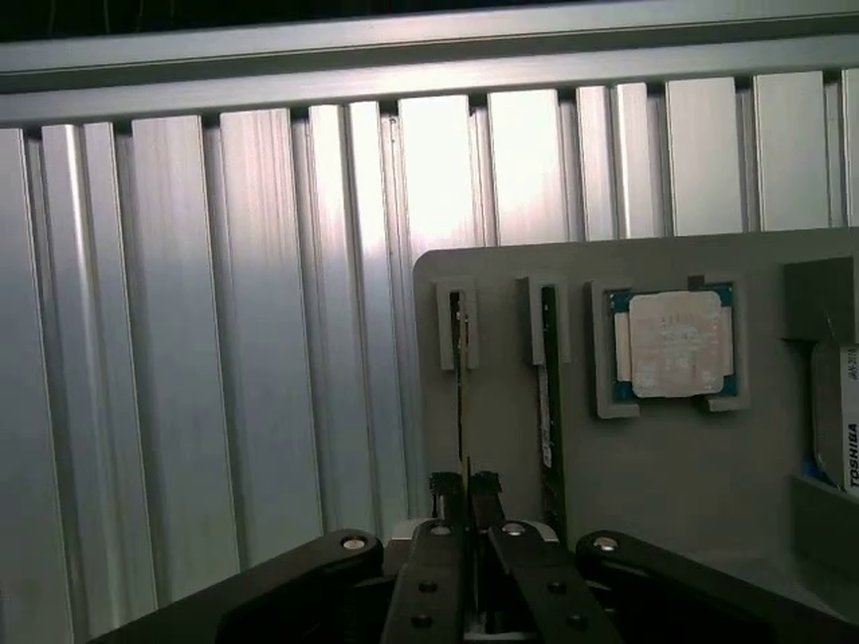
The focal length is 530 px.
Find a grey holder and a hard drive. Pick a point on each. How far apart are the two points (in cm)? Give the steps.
Grey holder: pixel (671, 470), depth ~ 23.0 cm
Hard drive: pixel (846, 443), depth ~ 20.5 cm
Offset in the image plane ~ 6.0 cm
Depth offset = 23.0 - 20.5 = 2.5 cm
Distance = sqrt(offset in the image plane**2 + depth offset**2) = sqrt(6.0**2 + 2.5**2) = 6.5 cm
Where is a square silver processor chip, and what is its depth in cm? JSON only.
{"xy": [677, 344], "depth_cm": 21.6}
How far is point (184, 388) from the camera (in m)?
0.235
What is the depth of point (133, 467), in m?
0.236
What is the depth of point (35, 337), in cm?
23.5
